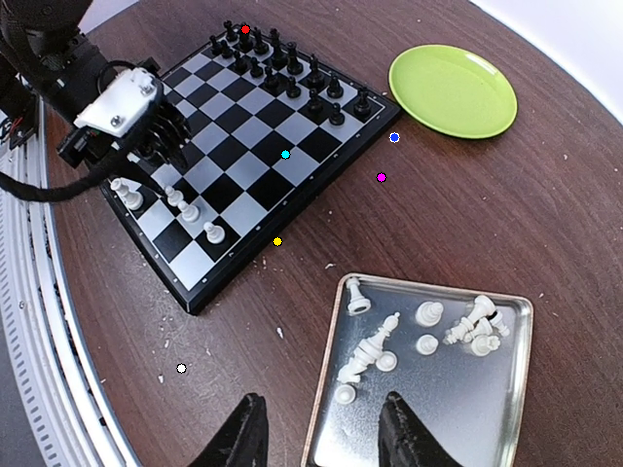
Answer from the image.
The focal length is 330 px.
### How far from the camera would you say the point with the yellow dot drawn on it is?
28.7 cm

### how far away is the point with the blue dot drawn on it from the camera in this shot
32.0 cm

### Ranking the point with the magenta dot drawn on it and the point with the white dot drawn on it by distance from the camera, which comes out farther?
the point with the magenta dot drawn on it

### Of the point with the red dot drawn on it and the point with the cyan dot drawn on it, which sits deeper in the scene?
the point with the red dot drawn on it

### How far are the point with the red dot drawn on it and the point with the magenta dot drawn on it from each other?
26.8 cm

